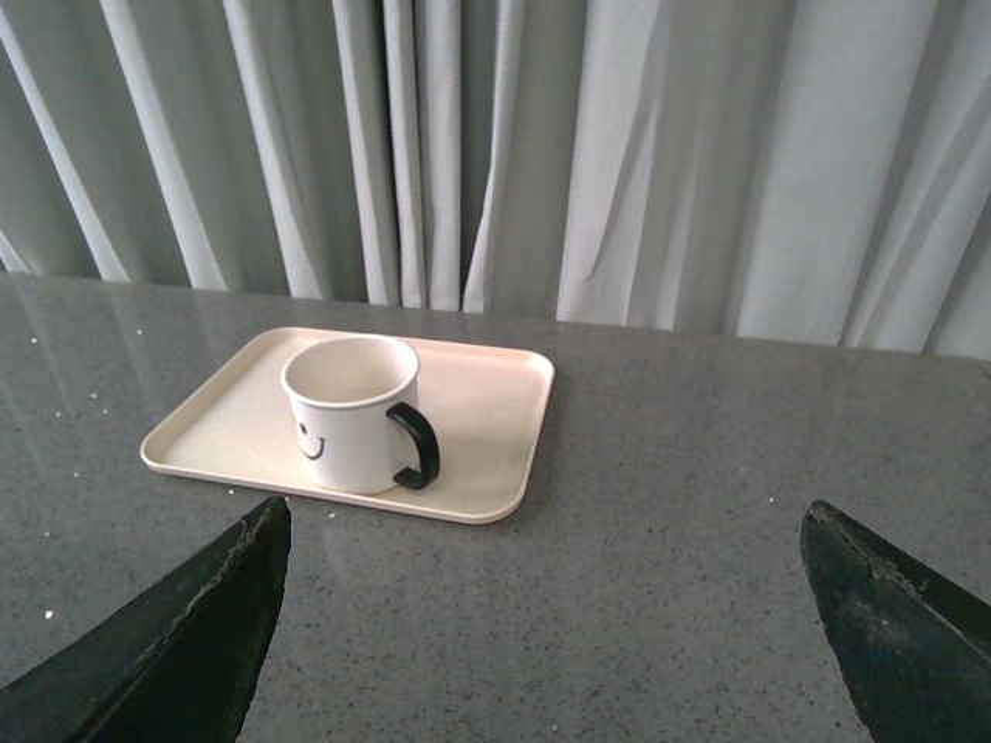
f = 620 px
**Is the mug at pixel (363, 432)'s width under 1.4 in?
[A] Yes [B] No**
B

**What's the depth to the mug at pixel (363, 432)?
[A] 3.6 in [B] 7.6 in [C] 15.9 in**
C

